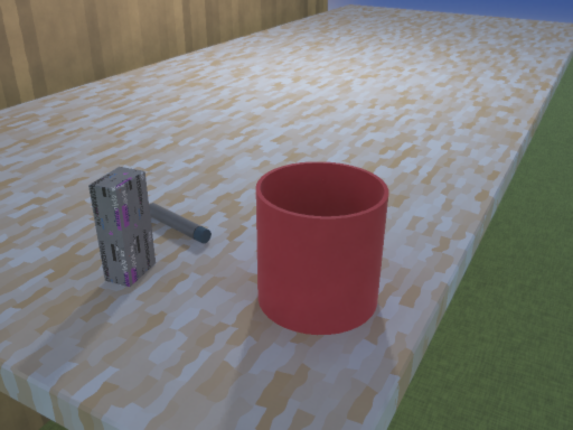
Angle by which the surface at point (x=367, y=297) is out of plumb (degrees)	0
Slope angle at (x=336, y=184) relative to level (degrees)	90
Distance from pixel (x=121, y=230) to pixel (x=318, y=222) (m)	0.153
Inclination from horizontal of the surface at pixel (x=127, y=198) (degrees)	90
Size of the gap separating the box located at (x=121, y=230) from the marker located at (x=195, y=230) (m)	0.043
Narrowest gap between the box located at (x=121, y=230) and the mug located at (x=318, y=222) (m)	0.092
